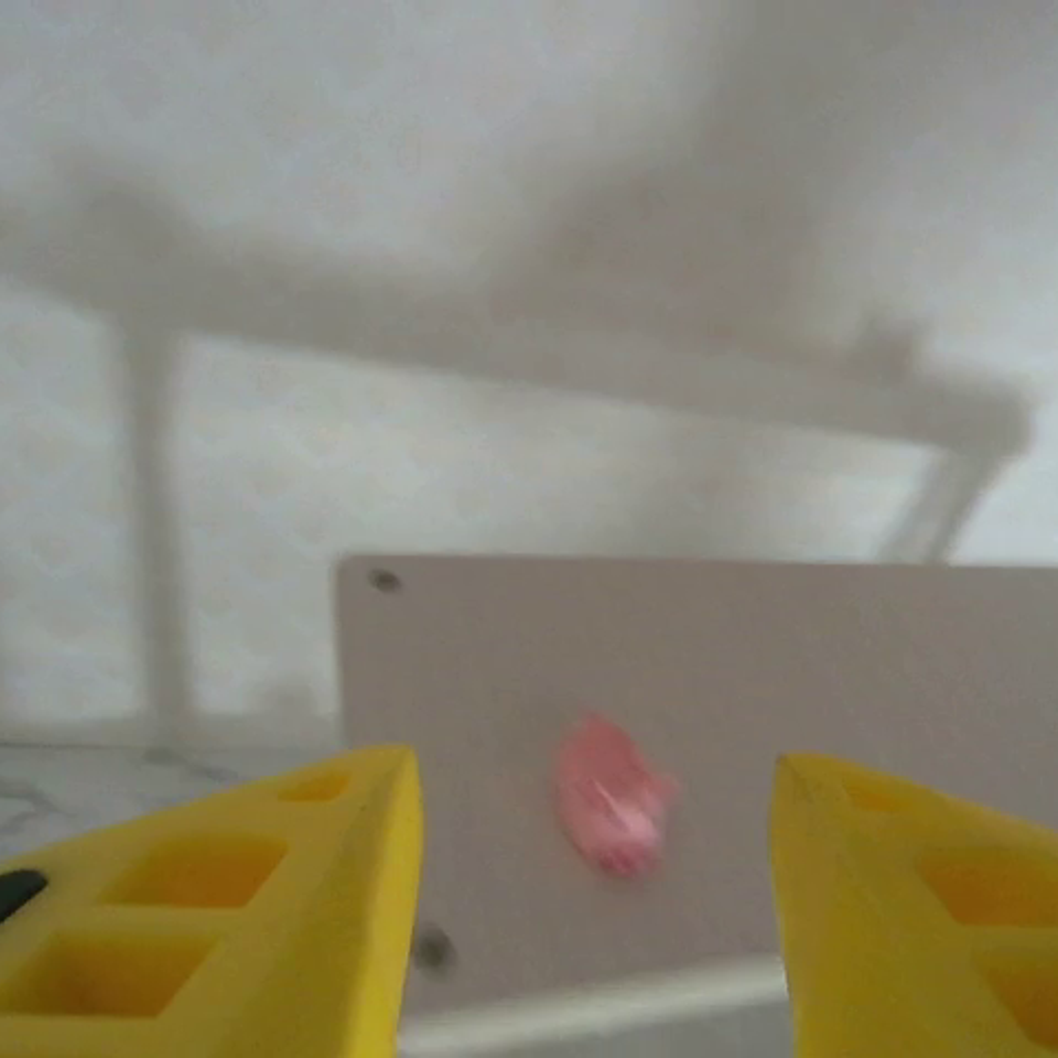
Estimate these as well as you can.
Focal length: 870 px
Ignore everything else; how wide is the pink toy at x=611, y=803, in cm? 4 cm.
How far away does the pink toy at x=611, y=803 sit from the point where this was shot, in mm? 263 mm.
